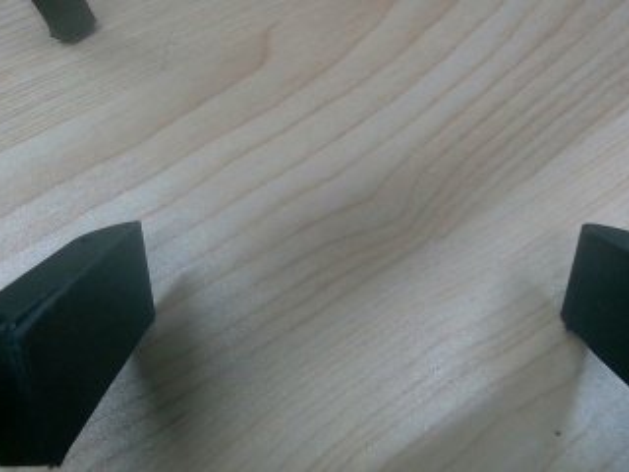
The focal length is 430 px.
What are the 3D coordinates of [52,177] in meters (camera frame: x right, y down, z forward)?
(-0.089, -0.020, 0.145)

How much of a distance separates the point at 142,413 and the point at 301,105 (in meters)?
0.112

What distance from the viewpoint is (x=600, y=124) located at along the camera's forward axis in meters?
0.152

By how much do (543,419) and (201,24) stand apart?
0.180 m

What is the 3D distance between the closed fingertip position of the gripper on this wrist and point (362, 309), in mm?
28

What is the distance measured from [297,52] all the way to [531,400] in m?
0.142

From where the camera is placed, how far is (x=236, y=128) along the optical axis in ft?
0.497

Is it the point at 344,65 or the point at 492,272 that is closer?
the point at 492,272

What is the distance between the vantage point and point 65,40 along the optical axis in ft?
0.540

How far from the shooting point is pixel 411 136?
0.150 m

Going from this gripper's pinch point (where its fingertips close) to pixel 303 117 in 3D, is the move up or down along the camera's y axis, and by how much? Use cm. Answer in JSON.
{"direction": "up", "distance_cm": 4.5}

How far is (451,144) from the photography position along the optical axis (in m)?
0.149

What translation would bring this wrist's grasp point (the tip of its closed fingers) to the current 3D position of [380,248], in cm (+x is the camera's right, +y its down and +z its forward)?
(0.9, 0.2, 2.5)

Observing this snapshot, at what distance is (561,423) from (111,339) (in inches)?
4.72

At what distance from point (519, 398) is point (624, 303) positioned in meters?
0.054

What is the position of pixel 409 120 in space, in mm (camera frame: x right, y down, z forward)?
(34, -41, 152)

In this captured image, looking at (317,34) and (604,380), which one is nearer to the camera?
(604,380)

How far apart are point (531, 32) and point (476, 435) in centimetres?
15.0

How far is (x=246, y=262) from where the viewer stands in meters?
0.135

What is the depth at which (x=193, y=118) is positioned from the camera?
0.153 m

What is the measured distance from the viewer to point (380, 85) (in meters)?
0.157

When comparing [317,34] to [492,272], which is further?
[317,34]

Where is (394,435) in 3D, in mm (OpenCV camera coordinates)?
(22, 56, 119)

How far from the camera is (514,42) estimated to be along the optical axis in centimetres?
16.4

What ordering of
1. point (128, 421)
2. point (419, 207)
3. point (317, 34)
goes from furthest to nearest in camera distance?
point (317, 34), point (419, 207), point (128, 421)

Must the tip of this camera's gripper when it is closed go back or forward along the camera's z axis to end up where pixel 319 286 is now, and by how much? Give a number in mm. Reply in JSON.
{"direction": "forward", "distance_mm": 21}

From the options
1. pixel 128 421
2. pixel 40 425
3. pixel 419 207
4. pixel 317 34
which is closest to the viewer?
pixel 40 425
